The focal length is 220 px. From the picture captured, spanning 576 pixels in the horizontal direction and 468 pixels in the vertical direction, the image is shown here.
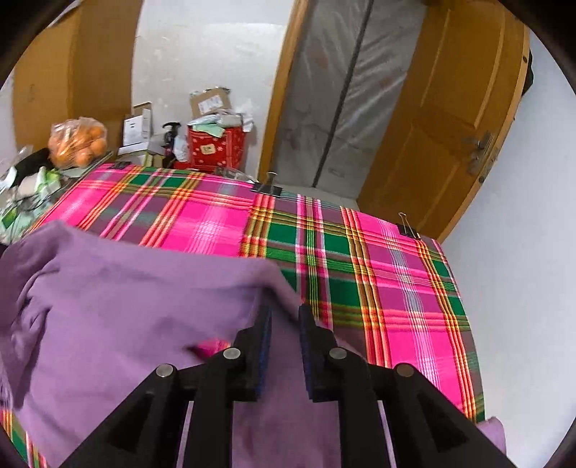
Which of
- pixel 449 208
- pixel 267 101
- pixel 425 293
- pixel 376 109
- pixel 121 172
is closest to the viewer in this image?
pixel 425 293

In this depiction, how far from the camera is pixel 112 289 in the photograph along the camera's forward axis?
145mm

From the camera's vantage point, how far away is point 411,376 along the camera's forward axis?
0.06 metres

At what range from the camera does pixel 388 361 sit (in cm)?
19.3

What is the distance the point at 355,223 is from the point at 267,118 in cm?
109.9

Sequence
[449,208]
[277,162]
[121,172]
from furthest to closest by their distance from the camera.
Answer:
[277,162] → [449,208] → [121,172]

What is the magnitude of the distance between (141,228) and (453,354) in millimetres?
447

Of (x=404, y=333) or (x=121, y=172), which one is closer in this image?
(x=404, y=333)

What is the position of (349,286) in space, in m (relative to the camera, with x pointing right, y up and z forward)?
(0.076, -0.040, 0.253)

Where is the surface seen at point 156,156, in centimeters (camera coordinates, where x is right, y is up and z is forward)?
(-80.5, 60.4, 111.5)

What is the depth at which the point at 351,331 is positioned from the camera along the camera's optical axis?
0.697 feet

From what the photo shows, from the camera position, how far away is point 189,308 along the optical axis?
0.482ft

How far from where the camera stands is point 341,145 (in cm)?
149.9

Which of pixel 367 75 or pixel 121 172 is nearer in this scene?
pixel 121 172

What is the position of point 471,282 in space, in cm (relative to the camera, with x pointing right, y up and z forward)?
(84.4, -13.7, 73.6)

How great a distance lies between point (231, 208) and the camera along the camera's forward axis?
308 mm

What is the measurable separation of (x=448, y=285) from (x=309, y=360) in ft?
1.13

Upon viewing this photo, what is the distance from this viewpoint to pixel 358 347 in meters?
0.20

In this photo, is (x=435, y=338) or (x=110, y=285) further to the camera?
(x=435, y=338)

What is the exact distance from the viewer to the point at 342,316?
22.3 cm

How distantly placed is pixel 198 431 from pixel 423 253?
0.40 meters

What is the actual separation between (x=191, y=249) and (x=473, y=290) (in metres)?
1.08

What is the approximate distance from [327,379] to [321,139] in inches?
66.27
